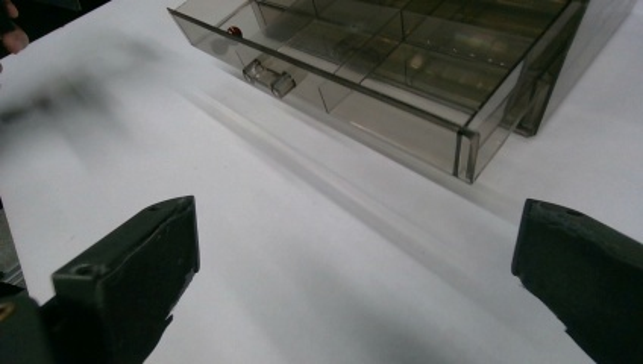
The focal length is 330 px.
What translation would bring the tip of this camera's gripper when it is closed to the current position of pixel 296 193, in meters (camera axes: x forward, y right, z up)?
(0.077, -0.023, 0.000)

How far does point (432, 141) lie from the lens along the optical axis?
12.3 centimetres

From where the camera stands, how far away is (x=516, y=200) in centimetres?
15.5

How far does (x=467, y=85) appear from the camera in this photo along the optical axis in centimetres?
17.7

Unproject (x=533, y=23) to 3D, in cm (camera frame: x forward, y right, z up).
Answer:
(14.1, 9.1, 6.8)

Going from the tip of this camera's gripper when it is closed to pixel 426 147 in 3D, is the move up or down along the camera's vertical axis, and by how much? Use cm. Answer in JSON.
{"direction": "up", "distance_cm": 2.0}

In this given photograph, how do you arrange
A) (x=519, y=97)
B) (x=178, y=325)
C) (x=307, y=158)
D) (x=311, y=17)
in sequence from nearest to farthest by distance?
(x=519, y=97), (x=178, y=325), (x=307, y=158), (x=311, y=17)

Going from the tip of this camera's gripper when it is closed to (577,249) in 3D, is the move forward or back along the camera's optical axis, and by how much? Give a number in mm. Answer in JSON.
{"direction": "back", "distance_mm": 44}

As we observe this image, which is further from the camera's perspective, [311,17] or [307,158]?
[311,17]

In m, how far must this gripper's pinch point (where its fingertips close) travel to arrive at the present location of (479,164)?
0.055

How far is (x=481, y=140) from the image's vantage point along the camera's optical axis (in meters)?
0.119

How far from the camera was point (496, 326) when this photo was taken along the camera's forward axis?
127 mm

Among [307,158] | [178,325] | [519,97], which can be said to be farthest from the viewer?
[307,158]

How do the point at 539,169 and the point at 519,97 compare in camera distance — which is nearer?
the point at 519,97

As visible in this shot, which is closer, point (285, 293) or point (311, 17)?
point (285, 293)

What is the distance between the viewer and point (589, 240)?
0.215 ft

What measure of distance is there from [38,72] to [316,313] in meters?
0.444

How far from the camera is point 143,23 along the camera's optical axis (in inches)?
15.62

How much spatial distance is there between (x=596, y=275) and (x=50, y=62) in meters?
0.522

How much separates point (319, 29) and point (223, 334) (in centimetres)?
20.1

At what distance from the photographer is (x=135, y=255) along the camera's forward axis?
0.061 meters

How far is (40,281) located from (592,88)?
0.338m

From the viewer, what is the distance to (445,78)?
0.184m

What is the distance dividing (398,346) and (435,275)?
34mm

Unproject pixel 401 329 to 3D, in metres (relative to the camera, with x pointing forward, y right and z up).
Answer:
(0.135, 0.033, -0.061)

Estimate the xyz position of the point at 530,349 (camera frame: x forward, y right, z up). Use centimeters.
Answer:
(12.0, 7.7, -6.2)

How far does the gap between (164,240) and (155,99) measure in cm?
25.8
